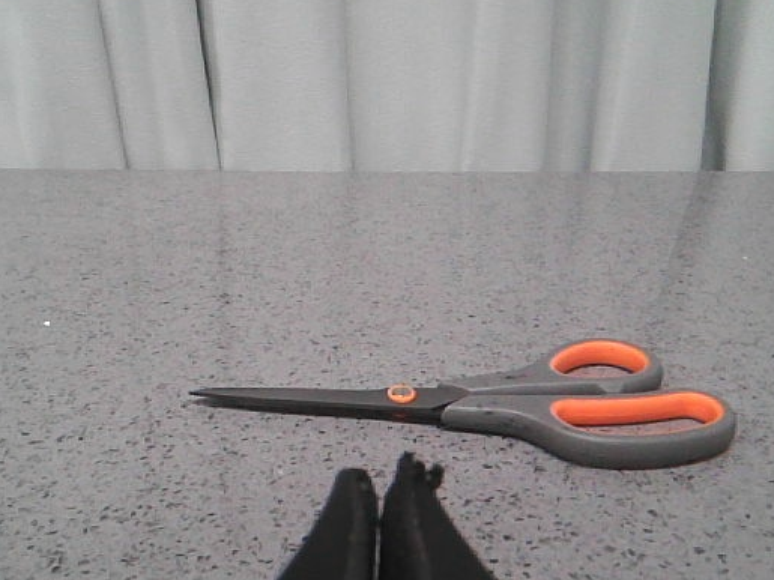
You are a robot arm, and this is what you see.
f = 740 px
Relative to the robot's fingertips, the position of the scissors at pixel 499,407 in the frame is higher.
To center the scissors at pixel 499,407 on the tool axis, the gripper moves 0.05 m to the right and 0.06 m down.
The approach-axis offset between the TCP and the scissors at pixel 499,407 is 0.15 m.
